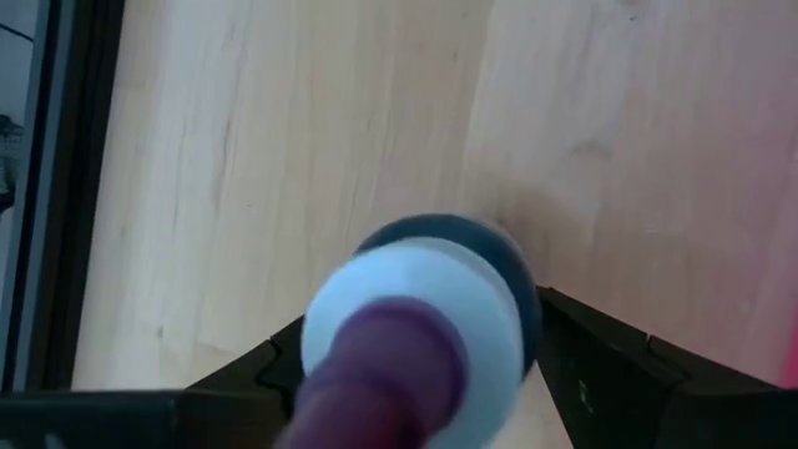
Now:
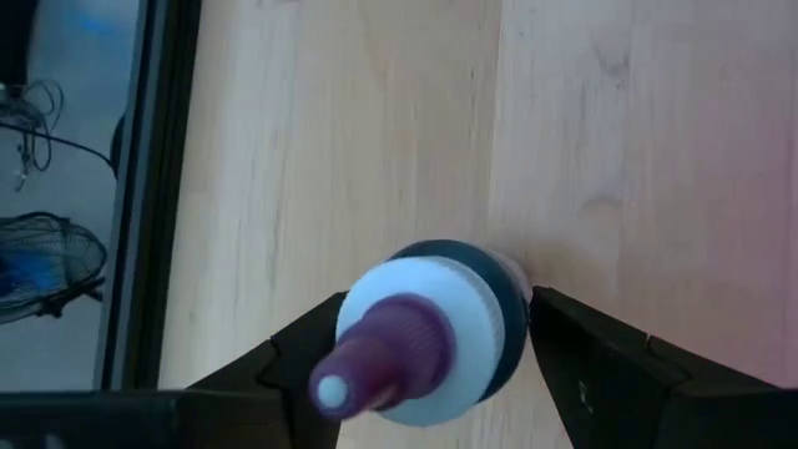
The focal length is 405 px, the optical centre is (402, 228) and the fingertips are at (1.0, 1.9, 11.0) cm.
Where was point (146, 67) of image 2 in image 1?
out of view
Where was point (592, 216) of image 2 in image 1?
[577, 165]
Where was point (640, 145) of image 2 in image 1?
[641, 88]
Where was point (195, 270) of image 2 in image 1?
[129, 180]
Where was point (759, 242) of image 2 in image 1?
[747, 210]
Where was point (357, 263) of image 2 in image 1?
[315, 196]
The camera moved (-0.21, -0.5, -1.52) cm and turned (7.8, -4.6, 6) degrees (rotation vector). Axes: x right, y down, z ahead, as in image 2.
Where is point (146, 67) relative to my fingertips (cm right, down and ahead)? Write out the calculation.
Same point in image 1: out of view, so can't triangulate
Depth ~ 20.1 cm
Right of the camera ~ -12.9 cm
Down from the camera ~ -8.1 cm
Offset = (right, down, depth) - fingertips = (-12.9, -8.1, 20.1) - (1.0, 1.9, 11.0) = (-13.9, -10.0, 9.1) cm
Between the fingers? no
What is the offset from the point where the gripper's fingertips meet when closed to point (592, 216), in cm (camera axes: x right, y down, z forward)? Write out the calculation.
Same point in image 1: (577, 165)
Lens distortion: small
Without the rotation = (577, 165) rotated by (-7.8, 4.6, -6) degrees = (609, 199)
Shift in x = 609 - 592 = 17 px
Pixels from centre = 609 - 402 = 207 px
Depth = (focal length * move right - pixels from centre * move ahead) / shift = (405 * (-0.21) - 207 * (-1.52)) / 17 = (-85.05 - (-314.64)) / 17 = 229.59 / 17 = 13.5 cm
Right of the camera = (x - centre x) * depth / focal length = (592 - 402) * 13.5 / 405 = 6.3 cm
Down from the camera = (y - centre y) * depth / focal length = (216 - 228) * 13.5 / 405 = -0.4 cm
Offset = (right, down, depth) - fingertips = (6.3, -0.4, 13.5) - (1.0, 1.9, 11.0) = (5.3, -2.3, 2.5) cm
Between the fingers? no
